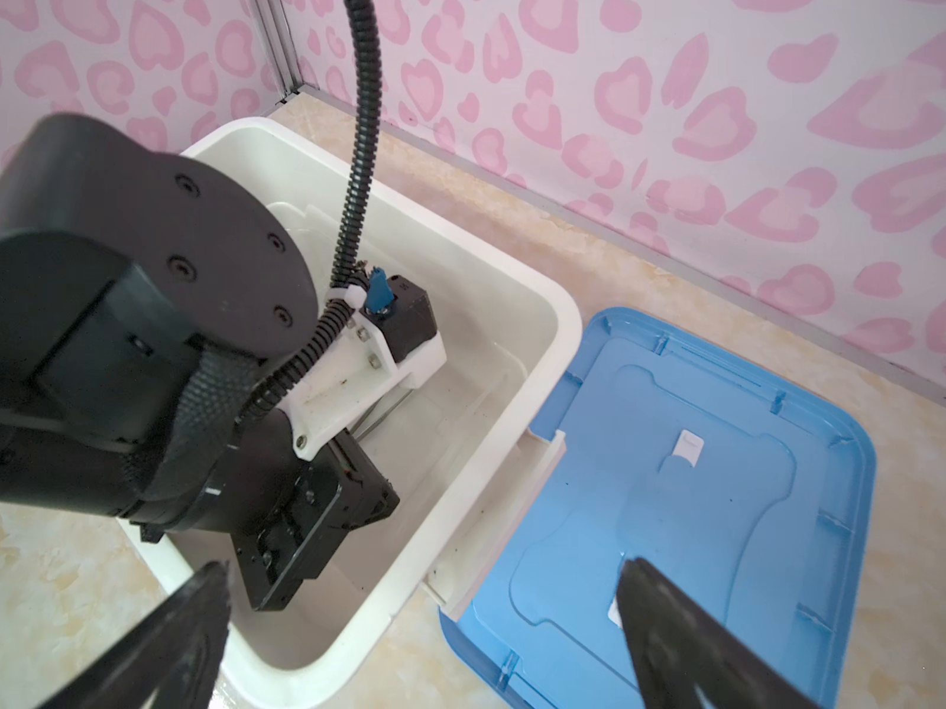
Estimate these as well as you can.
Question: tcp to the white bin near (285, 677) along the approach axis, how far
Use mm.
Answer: approx. 24 mm

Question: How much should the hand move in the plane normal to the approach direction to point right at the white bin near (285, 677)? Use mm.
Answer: left: 52 mm / down: 88 mm

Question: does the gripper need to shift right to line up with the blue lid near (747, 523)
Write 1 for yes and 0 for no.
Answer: 1

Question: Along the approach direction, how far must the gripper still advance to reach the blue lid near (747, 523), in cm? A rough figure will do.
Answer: approx. 16 cm

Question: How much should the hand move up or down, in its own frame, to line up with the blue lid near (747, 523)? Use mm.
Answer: down: 169 mm

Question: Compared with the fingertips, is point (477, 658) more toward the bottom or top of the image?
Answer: bottom

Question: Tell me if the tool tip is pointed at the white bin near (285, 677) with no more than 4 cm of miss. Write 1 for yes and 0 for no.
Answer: 0

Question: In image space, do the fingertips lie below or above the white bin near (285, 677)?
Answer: above

